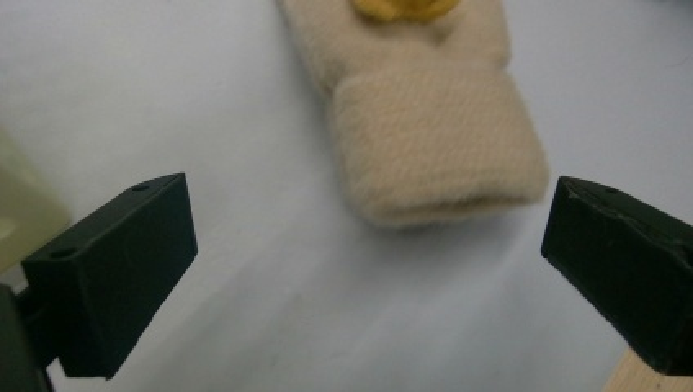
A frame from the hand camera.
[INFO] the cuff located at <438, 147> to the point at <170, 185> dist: 8.1 centimetres
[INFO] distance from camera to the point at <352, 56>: 13.9 centimetres
